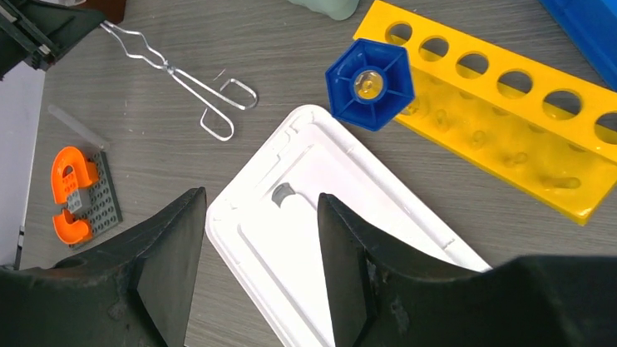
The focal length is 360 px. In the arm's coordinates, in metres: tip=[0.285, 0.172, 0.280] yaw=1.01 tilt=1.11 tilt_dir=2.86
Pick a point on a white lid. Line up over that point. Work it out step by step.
White lid: at (312, 156)
Where the gripper would land: (387, 209)
Gap right in the picture ≈ -0.082 m
Gap up in the picture ≈ 0.061 m
Picture right, in the arm's axes = (cos(yaw), sin(yaw)) = (cos(1.01), sin(1.01)) = (0.532, 0.847)
Picture up, in the arm's axes = (-sin(yaw), cos(yaw)) = (-0.847, 0.532)
Move = gap right × picture right + gap up × picture up = -0.082 × (0.532, 0.847) + 0.061 × (-0.847, 0.532) = (-0.095, -0.037) m
Goal = tip + move = (0.285, 0.172) + (-0.095, -0.037) = (0.190, 0.135) m
Distance to move = √((-0.095)² + (-0.037)²) = 0.102 m
Lined up before moving (within 0.02 m)? 0.102 ≥ 0.02, so no
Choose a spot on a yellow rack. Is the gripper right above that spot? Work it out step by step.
Yellow rack: at (503, 128)
Where the gripper would land: (387, 209)
Gap right in the picture ≈ 0.107 m
Gap up in the picture ≈ 0.070 m
Picture right, in the arm's axes = (cos(yaw), sin(yaw)) = (cos(1.01), sin(1.01)) = (0.532, 0.847)
Picture up, in the arm's axes = (-sin(yaw), cos(yaw)) = (-0.847, 0.532)
Move = gap right × picture right + gap up × picture up = 0.107 × (0.532, 0.847) + 0.070 × (-0.847, 0.532) = (-0.002, 0.128) m
Goal = tip + move = (0.285, 0.172) + (-0.002, 0.128) = (0.283, 0.300) m
Distance to move = √((-0.002)² + 0.128²) = 0.128 m
Lined up (within 0.02 m)? 0.128 ≥ 0.02, so no
